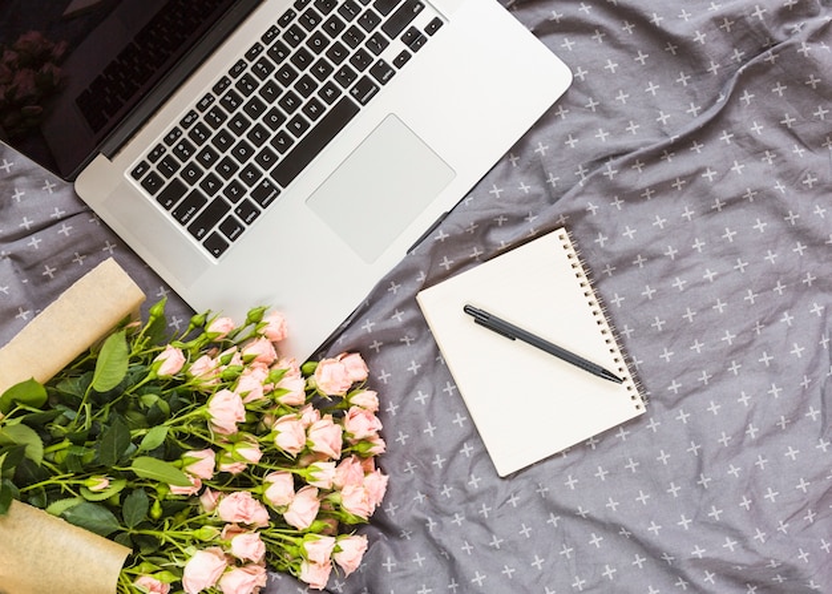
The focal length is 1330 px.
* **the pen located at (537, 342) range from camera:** 1115 millimeters
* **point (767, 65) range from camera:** 1120 millimeters
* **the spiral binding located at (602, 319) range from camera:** 1126 millimeters
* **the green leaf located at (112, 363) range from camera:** 982 millimeters
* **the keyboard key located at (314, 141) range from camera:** 1115 millimeters
